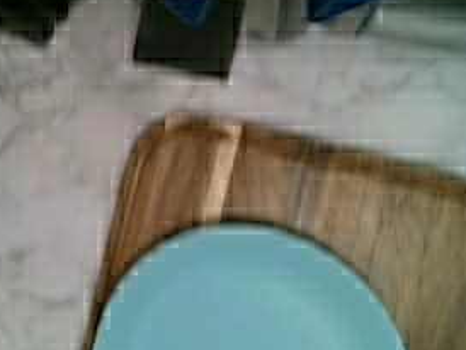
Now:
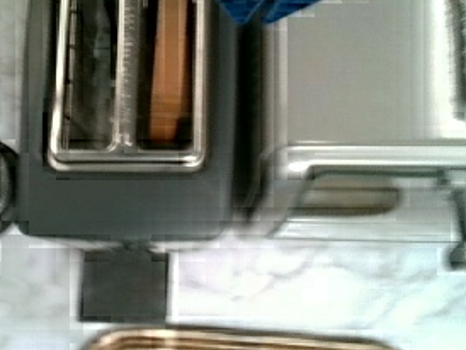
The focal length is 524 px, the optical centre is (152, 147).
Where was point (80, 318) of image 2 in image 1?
[134, 59]
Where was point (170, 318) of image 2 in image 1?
[238, 112]
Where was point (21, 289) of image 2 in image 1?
[95, 61]
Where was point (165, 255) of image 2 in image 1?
[236, 7]
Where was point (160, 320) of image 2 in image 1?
[217, 73]
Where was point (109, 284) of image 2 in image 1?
[170, 28]
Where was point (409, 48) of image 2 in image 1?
out of view
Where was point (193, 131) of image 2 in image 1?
out of view
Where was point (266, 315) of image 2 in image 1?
[342, 126]
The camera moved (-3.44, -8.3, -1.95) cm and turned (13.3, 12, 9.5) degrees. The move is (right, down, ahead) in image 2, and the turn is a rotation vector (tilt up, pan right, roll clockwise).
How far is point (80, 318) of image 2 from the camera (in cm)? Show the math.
Same point in image 1: (134, 59)
Lens distortion: small
Corrected for the turn = (134, 59) rotated by (-13.3, -12, -9.5) degrees = (18, 194)
Shift in y = 194 − 318 = -124 px
Pixels from centre = 194 − 147 = 47 px
Depth = (focal length × move down − pixels from centre × move ahead) ÷ shift = (524 × (-8.3) − 47 × (-1.95)) ÷ (-124) = (-4349.2 − (-91.65)) ÷ (-124) = -4257.55 ÷ (-124) = 34.3 cm
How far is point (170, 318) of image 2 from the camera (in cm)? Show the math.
Same point in image 1: (238, 112)
Lens distortion: small
Corrected for the turn = (238, 112) rotated by (-13.3, -12, -9.5) degrees = (131, 229)
Shift in y = 229 − 318 = -89 px
Pixels from centre = 229 − 147 = 82 px
Depth = (focal length × move down − pixels from centre × move ahead) ÷ shift = (524 × (-8.3) − 82 × (-1.95)) ÷ (-89) = (-4349.2 − (-159.9)) ÷ (-89) = -4189.3 ÷ (-89) = 47.1 cm
